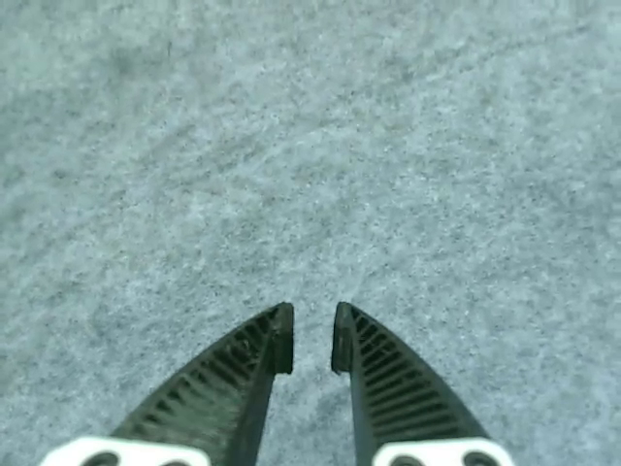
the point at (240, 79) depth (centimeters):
17.7
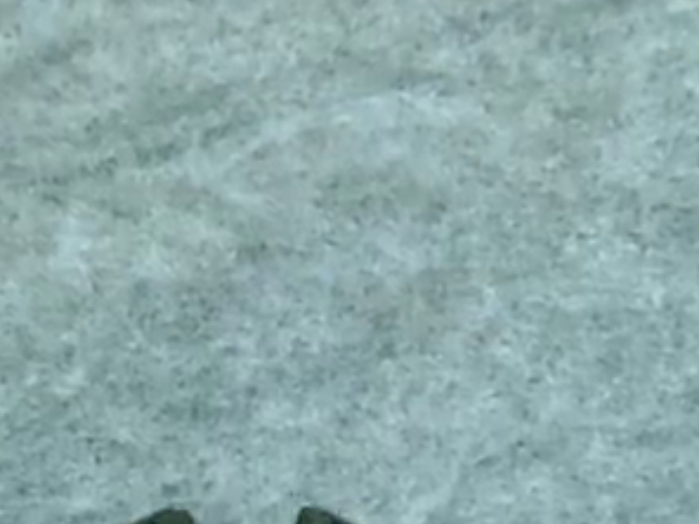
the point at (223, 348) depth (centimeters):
15.9
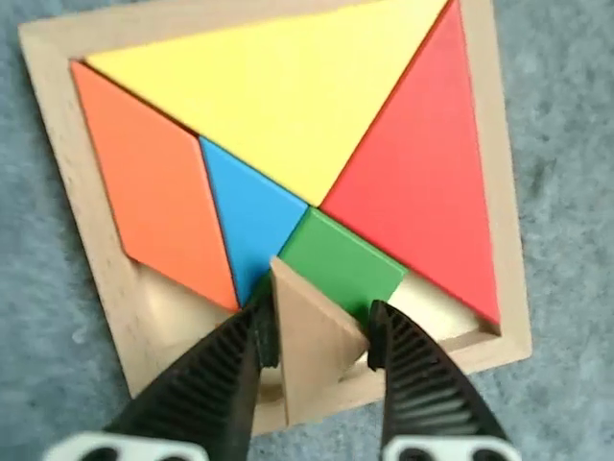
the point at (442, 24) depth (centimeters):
11.6
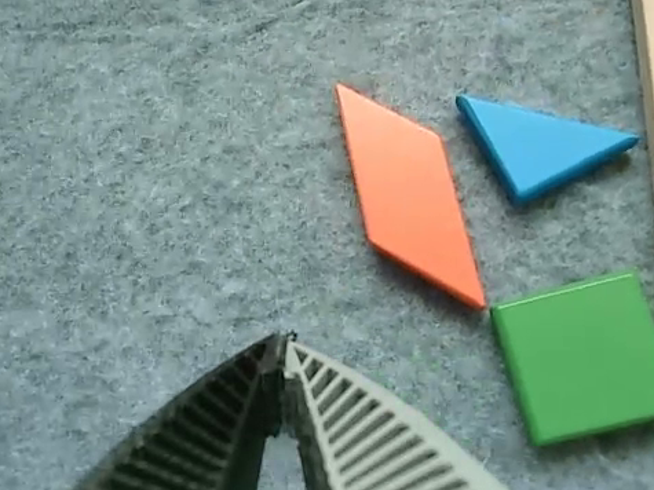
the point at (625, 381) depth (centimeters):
14.3
